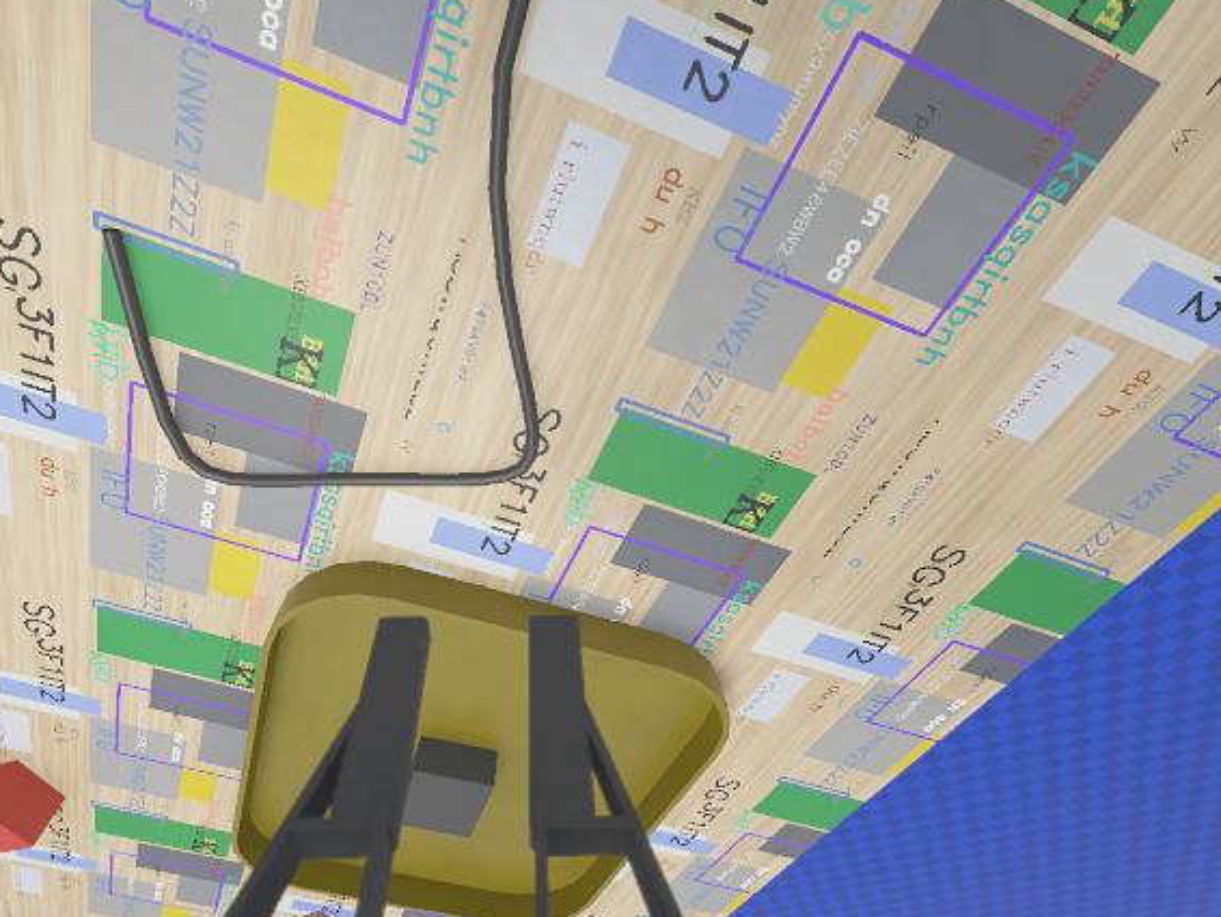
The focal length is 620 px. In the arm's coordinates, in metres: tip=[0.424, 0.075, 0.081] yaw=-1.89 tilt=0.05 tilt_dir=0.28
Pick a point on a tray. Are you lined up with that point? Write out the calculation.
Tray: pixel (473, 713)
Going straight down, the gripper lands at: (517, 321)
Offset right in the picture ≈ -0.032 m
Offset up in the picture ≈ -0.248 m
Picture right, in the arm's axes = (cos(yaw), sin(yaw)) = (cos(-1.89), sin(-1.89)) = (-0.314, -0.949)
Picture up, in the arm's axes = (-sin(yaw), cos(yaw)) = (0.949, -0.314)
Move = offset right × picture right + offset up × picture up = -0.032 × (-0.314, -0.949) + (-0.248) × (0.949, -0.314) = (-0.225, 0.108) m
New position = tip + move = (0.424, 0.075) + (-0.225, 0.108) = (0.199, 0.183) m
Length of the move = √((-0.225)² + 0.108²) = 0.250 m
Lined up (within 0.02 m)? 0.250 ≥ 0.02, so no
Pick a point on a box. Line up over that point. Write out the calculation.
Box: pixel (449, 786)
Going straight down, the gripper lands at: (517, 321)
Offset right in the picture ≈ -0.046 m
Offset up in the picture ≈ -0.285 m
Picture right, in the arm's axes = (cos(yaw), sin(yaw)) = (cos(-1.89), sin(-1.89)) = (-0.314, -0.949)
Picture up, in the arm's axes = (-sin(yaw), cos(yaw)) = (0.949, -0.314)
Move = offset right × picture right + offset up × picture up = -0.046 × (-0.314, -0.949) + (-0.285) × (0.949, -0.314) = (-0.256, 0.133) m
New position = tip + move = (0.424, 0.075) + (-0.256, 0.133) = (0.168, 0.208) m
Length of the move = √((-0.256)² + 0.133²) = 0.288 m
Lined up to begin with (within 0.02 m)? 0.288 ≥ 0.02, so no
